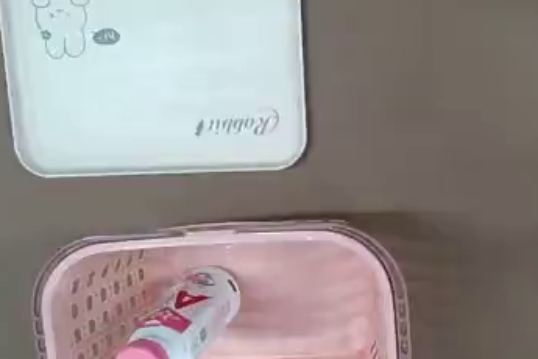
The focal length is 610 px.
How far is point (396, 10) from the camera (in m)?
0.601
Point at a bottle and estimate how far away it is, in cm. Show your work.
Pixel: (172, 337)
Endpoints: (154, 311), (198, 355)
Size in the image = sqrt((198 - 154)^2 + (355 - 311)^2) = 62 px
Actual size: about 5.3 cm
Depth = focal length * actual size / size in the image = 610 * 5.3 / 62 = 52.1 cm
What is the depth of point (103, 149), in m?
0.632
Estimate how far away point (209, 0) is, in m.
0.604
